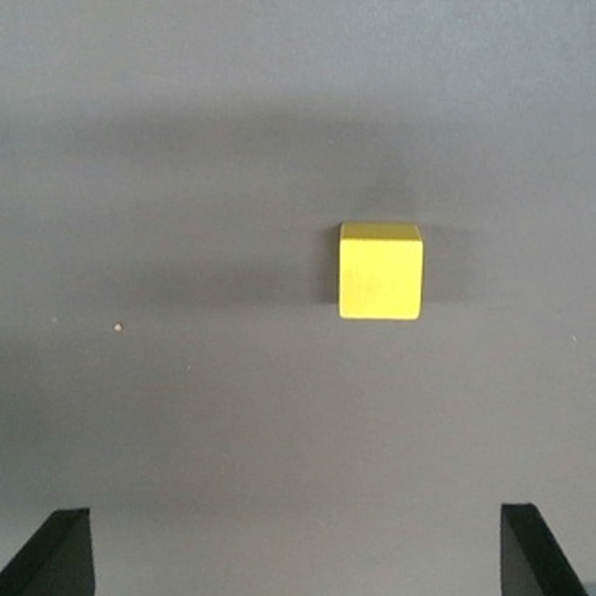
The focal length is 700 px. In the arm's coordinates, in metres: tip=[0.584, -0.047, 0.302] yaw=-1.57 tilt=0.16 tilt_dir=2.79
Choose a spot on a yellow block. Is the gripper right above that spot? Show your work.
Yellow block: at (380, 255)
Going straight down, the gripper lands at: (343, 251)
Gap right in the image ~ 0.021 m
Gap up in the image ~ -0.001 m
Image right, in the arm's axes = (cos(yaw), sin(yaw)) = (cos(-1.57), sin(-1.57)) = (0.001, -1.000)
Image up, in the arm's axes = (-sin(yaw), cos(yaw)) = (1.000, 0.001)
Move = gap right * image right + gap up * image up = 0.021 * (0.001, -1.000) + (-0.001) * (1.000, 0.001) = (-0.001, -0.021) m
New position = tip + move = (0.584, -0.047) + (-0.001, -0.021) = (0.583, -0.068) m
Distance to move = sqrt((-0.001)**2 + (-0.021)**2) = 0.021 m
Lined up (within 0.02 m)? 0.021 >= 0.02, so no
